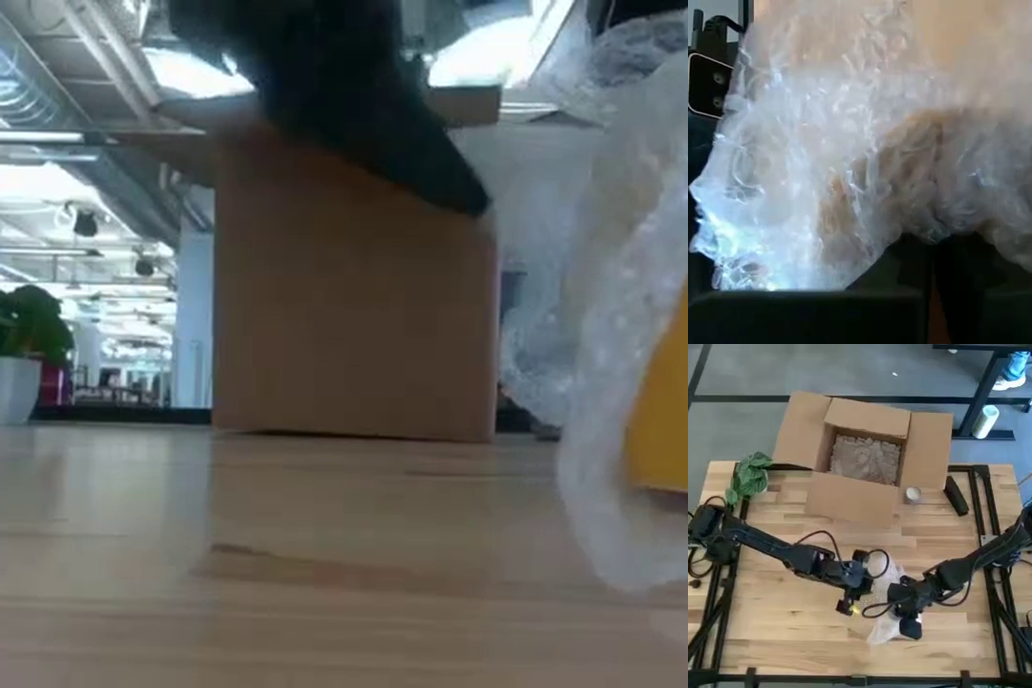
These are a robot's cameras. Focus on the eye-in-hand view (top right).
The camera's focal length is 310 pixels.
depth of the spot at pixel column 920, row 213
8.7 cm.
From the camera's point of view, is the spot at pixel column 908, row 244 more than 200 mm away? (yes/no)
No.
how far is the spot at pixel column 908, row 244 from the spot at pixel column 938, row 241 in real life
1.2 cm.
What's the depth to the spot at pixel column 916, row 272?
6.1 cm.
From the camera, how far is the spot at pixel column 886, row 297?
3.4 cm.
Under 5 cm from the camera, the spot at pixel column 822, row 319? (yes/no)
Yes.
